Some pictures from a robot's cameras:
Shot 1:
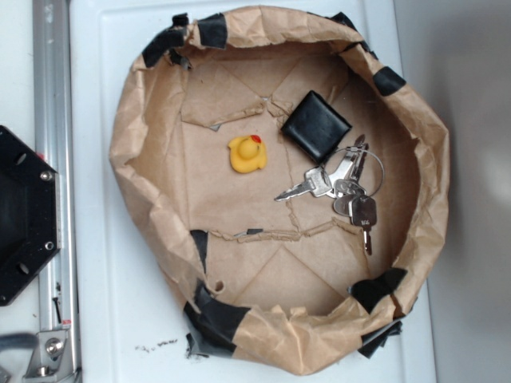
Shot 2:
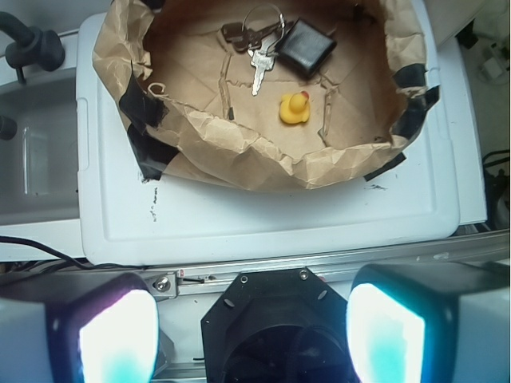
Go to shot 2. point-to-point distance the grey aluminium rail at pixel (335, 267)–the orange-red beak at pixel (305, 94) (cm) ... 18.5
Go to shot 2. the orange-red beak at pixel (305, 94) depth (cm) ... 26.7
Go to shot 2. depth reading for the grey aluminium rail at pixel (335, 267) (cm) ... 28.1
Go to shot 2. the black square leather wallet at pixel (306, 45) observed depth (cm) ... 26.6
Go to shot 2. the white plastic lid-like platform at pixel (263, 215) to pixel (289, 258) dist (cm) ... 5.4
